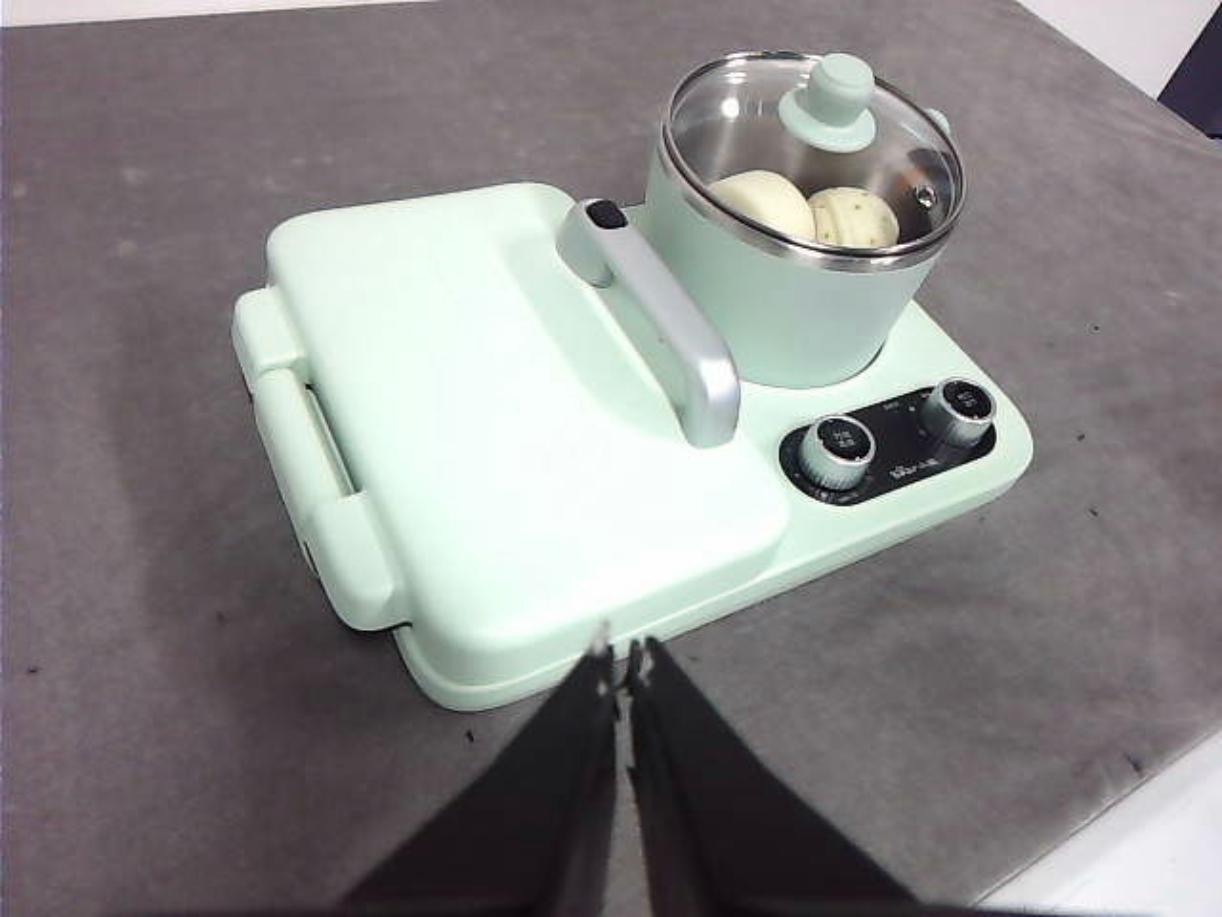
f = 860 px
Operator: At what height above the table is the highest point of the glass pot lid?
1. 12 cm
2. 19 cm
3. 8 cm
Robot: 2. 19 cm
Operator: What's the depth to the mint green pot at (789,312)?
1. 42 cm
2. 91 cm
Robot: 1. 42 cm
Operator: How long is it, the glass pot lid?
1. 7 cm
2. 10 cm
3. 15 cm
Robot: 3. 15 cm
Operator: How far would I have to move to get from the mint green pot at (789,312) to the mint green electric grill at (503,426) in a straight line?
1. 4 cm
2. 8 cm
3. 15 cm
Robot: 3. 15 cm
